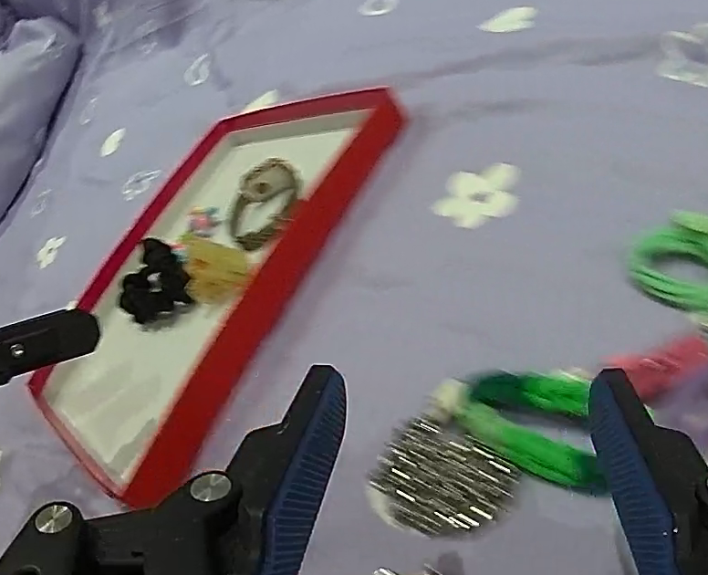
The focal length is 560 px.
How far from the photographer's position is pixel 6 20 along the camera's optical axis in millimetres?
813

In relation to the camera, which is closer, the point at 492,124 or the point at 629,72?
the point at 629,72

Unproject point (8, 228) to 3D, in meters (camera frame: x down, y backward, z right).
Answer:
(-0.067, -0.682, -0.494)

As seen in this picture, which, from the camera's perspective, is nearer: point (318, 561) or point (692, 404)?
point (692, 404)

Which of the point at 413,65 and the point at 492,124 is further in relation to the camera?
the point at 413,65

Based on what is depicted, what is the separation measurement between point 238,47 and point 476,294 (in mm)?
422

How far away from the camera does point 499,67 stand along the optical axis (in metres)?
0.322

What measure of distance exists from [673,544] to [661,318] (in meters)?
0.149

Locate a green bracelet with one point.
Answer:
[531, 418]

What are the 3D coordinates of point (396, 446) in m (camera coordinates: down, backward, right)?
(0.064, -0.218, 0.015)

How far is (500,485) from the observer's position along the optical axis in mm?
186

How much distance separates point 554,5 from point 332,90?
0.600 ft

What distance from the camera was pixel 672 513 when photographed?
2.62 inches

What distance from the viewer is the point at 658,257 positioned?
0.654 ft

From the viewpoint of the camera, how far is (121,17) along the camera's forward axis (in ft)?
2.196

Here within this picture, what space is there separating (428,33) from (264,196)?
0.556 feet

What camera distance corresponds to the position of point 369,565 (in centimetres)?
19.0

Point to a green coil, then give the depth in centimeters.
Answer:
(696, 265), 19.0 centimeters

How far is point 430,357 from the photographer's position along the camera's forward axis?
23.7 centimetres
